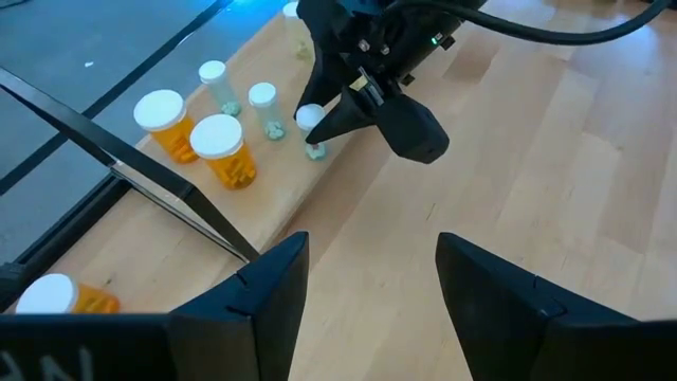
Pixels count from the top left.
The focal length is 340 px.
A gripper closing on the white cap at [161, 106] needs an opening of about 4 cm.
The orange medicine bottle at [55, 295] and the white cap at [161, 106] sit about 18 cm from each other.
